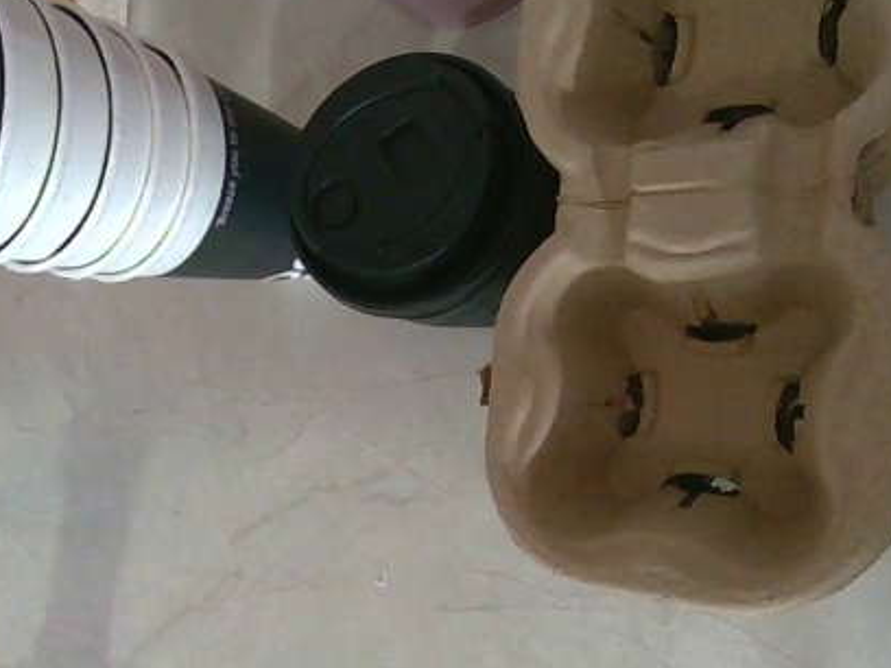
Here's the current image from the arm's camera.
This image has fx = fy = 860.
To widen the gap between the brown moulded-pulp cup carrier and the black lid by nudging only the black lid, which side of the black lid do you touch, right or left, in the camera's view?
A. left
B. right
B
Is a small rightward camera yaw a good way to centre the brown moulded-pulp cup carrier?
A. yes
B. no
A
